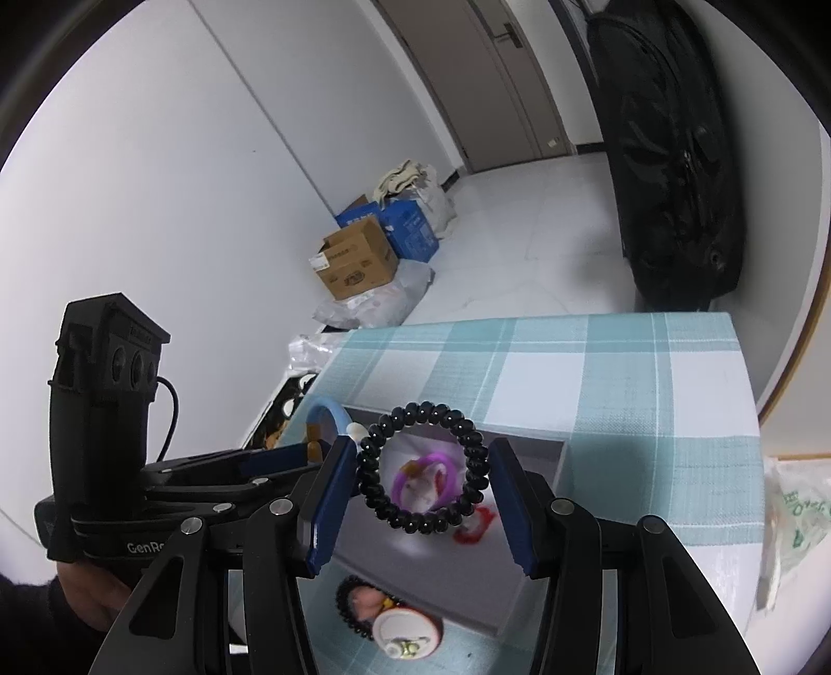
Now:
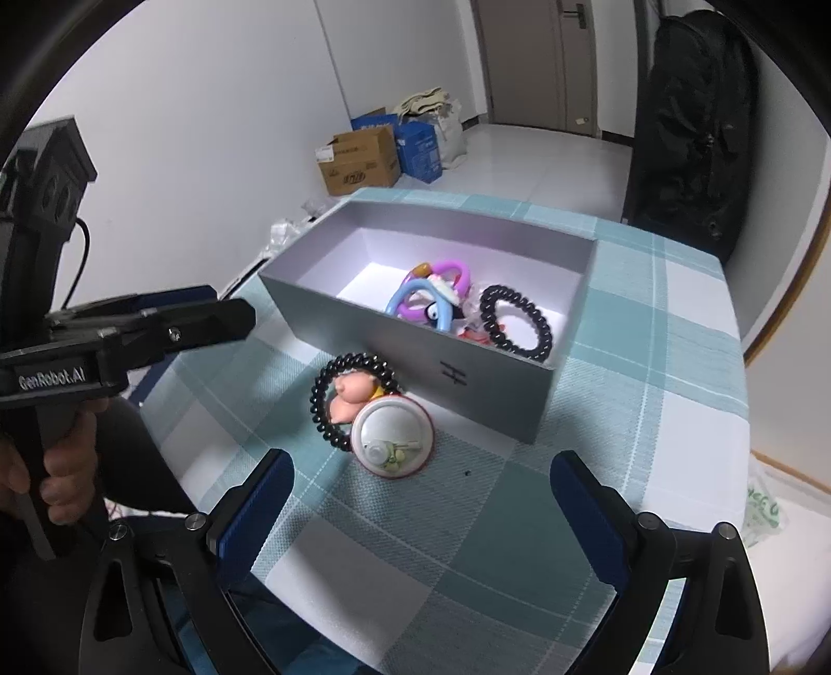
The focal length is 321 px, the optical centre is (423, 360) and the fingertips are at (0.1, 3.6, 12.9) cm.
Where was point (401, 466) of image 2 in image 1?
[415, 655]
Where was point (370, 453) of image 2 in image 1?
[388, 651]
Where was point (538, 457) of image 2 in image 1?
[529, 638]
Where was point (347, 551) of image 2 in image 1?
out of view
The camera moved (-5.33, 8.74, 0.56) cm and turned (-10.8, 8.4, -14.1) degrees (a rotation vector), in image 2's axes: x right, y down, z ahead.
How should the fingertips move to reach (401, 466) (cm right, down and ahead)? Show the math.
Match in image 1: (415, 655)
Lens distortion: too large to triangulate
Depth ≈ 14.8 cm
Right of the camera ≈ -1.0 cm
Down from the camera ≈ 5.1 cm
Offset = (right, down, depth) - fingertips = (-1.0, 5.1, 14.8) - (0.1, 3.6, 12.9) = (-1.1, 1.5, 1.9) cm
Would the fingertips close on that exact spot? no
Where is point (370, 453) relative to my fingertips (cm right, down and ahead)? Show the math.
Match in image 1: (388, 651)
Lens distortion: too large to triangulate
Depth ≈ 14.3 cm
Right of the camera ≈ -2.5 cm
Down from the camera ≈ 4.3 cm
Offset = (right, down, depth) - fingertips = (-2.5, 4.3, 14.3) - (0.1, 3.6, 12.9) = (-2.6, 0.7, 1.4) cm
Would the fingertips close on that exact spot? maybe
